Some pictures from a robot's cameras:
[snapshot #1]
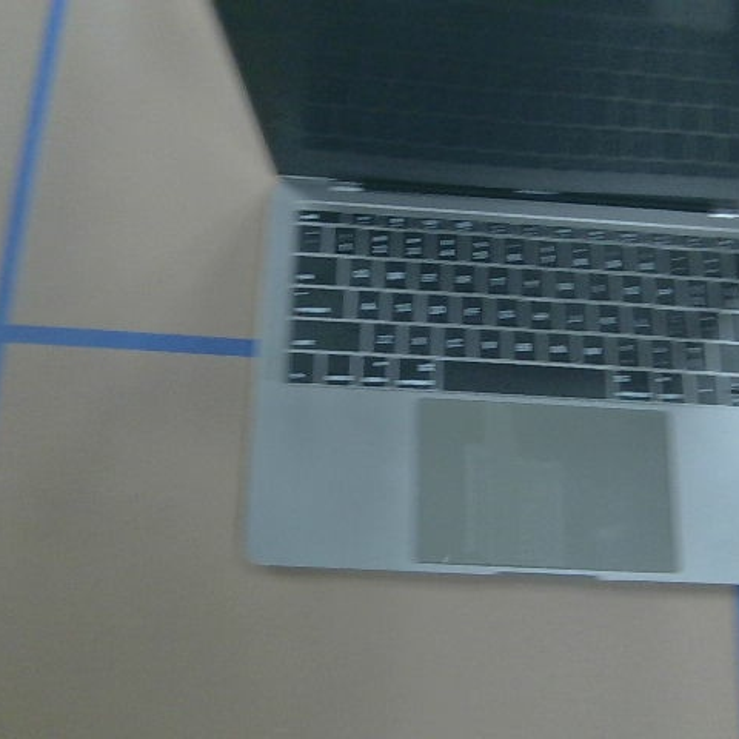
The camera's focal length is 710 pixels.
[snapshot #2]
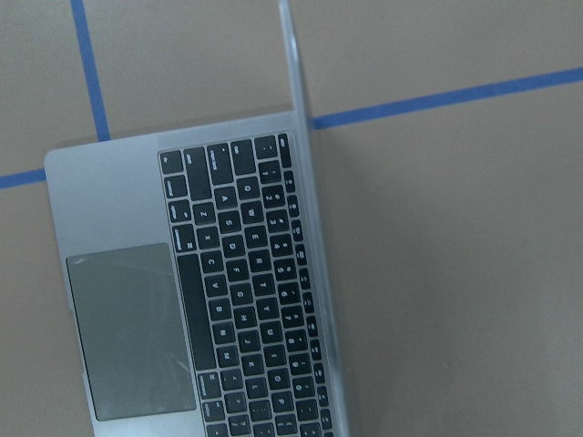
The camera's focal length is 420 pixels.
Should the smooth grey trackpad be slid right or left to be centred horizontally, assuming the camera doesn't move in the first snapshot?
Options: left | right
left
